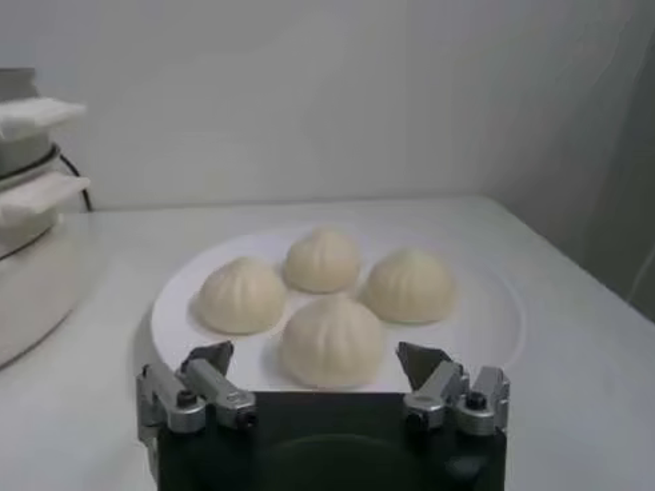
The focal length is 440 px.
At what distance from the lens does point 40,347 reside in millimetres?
371

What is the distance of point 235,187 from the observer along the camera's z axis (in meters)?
0.656

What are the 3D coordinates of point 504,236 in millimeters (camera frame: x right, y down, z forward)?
(239, -12, 610)

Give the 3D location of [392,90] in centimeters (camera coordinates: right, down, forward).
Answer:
(9.0, -21.6, 61.5)

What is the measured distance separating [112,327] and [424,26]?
52.8 centimetres

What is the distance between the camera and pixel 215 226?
2.101ft

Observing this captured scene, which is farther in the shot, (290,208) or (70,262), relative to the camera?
(290,208)

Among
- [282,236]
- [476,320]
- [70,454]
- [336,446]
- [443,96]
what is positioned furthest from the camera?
[443,96]

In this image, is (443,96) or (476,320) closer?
(476,320)

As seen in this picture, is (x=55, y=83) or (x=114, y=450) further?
(x=55, y=83)

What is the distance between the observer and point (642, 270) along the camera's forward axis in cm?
77.1

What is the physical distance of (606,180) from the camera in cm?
69.8

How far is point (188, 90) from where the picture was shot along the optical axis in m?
0.593

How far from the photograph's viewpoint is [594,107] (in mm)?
649

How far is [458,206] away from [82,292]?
1.761ft

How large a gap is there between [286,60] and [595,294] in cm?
46.6

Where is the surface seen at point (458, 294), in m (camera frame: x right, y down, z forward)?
(0.128, 0.048, 0.442)

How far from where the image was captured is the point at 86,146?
2.008 feet

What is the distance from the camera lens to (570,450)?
301 mm

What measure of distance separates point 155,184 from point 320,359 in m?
0.455

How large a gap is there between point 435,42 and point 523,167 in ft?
0.761

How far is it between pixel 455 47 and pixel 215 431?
23.64 inches

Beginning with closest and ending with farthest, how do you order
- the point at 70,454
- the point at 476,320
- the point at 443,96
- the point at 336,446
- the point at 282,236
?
the point at 336,446
the point at 70,454
the point at 476,320
the point at 282,236
the point at 443,96
